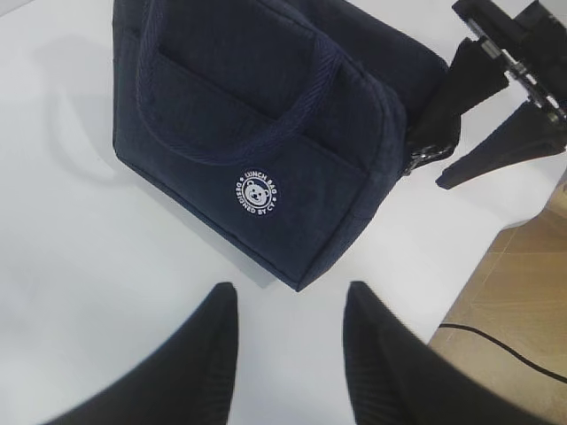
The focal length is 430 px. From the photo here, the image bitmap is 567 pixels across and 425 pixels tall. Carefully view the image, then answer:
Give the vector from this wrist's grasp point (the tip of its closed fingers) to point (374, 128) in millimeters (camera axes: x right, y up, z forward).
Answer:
(43, 70, 98)

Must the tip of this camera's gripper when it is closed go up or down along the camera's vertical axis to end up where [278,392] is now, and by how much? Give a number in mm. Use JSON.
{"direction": "down", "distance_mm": 114}

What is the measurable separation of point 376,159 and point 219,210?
128mm

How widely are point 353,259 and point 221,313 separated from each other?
0.314 m

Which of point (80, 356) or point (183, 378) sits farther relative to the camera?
point (80, 356)

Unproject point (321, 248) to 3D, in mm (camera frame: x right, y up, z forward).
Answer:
(24, -32, 275)

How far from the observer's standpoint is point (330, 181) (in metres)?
0.244

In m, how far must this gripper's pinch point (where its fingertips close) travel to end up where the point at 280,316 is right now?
0.253

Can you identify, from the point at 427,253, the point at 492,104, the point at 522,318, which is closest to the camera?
the point at 427,253

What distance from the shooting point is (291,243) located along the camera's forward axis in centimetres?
28.6

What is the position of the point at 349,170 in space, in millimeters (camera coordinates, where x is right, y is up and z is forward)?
(36, 15, 235)

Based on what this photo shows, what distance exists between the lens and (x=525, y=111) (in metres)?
0.240

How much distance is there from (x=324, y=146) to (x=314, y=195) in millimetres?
33

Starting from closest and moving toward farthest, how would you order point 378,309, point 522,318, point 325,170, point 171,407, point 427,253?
point 171,407 → point 378,309 → point 325,170 → point 427,253 → point 522,318

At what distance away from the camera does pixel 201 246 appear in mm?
386

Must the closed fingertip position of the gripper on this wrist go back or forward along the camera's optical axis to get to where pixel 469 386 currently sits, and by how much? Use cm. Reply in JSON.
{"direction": "back", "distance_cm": 4.7}

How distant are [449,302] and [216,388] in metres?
0.348

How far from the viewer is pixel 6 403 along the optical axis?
30.9 cm

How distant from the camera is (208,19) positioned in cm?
22.9

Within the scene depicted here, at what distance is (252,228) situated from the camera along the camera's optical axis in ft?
0.979

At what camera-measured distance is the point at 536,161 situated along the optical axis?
489mm

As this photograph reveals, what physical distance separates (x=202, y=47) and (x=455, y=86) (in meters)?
0.144

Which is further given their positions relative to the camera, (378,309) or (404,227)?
(404,227)

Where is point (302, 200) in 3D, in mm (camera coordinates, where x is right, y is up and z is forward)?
(11, -2, 262)

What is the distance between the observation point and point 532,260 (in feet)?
4.222

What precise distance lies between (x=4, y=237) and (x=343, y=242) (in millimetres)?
287

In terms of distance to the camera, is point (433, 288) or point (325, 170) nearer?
point (325, 170)
